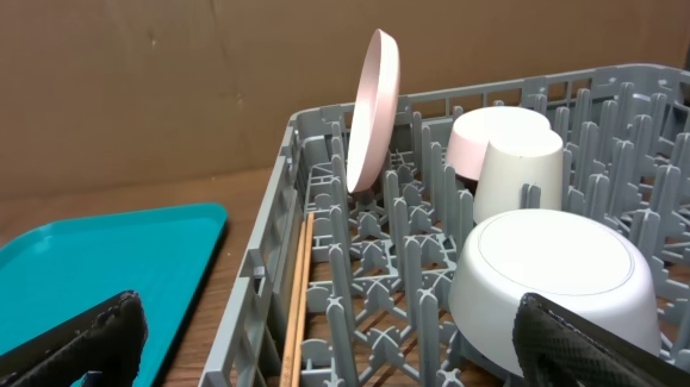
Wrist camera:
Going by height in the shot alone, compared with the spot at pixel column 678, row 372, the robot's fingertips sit higher.
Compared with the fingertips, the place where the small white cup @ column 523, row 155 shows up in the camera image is higher.
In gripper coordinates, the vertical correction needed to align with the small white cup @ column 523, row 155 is 1.7 inches down.
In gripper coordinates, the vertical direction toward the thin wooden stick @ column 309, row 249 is down.
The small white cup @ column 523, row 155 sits 10.5 inches from the gripper's fingertips.
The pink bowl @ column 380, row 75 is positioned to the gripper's right.
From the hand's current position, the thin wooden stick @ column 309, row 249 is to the left.
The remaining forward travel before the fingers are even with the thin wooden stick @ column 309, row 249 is 9.8 inches.
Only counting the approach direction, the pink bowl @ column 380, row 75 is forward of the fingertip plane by 11.5 inches.
